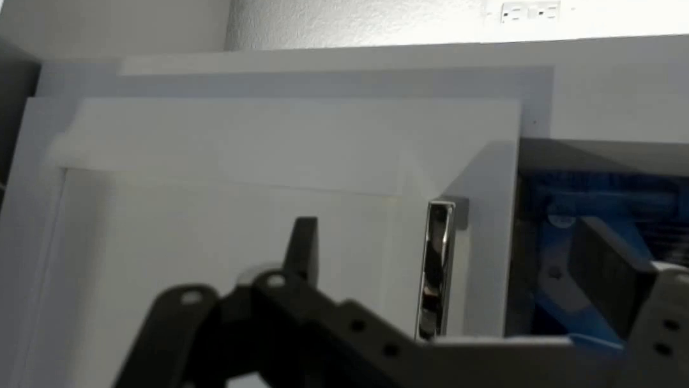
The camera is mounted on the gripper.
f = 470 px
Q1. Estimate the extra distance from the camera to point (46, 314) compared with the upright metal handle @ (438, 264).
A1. 13.6 centimetres

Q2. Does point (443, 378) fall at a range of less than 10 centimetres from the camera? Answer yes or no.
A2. yes

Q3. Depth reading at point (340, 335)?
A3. 8.9 centimetres

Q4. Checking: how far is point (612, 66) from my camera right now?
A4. 24.6 centimetres

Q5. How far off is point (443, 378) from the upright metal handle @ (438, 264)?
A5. 14.3 centimetres

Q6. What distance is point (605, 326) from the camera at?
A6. 34.5 centimetres

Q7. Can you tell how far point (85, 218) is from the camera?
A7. 35.1 centimetres

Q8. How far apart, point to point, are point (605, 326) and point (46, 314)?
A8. 41.2 centimetres

